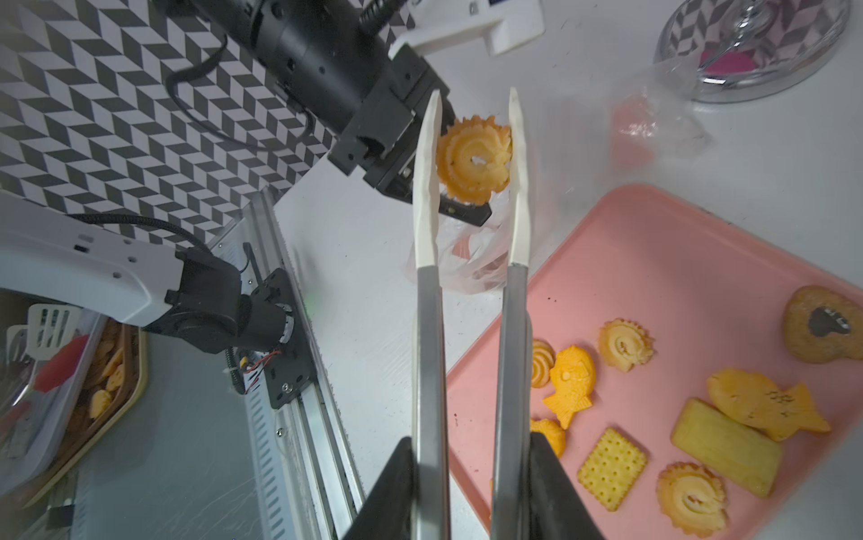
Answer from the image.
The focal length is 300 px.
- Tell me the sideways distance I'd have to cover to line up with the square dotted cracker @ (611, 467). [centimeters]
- Around 12.0 cm right.
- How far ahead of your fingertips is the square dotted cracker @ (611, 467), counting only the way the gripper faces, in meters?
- 0.084 m or so.
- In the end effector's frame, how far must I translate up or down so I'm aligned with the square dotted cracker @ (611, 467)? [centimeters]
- It's 13.3 cm down in the gripper's frame.
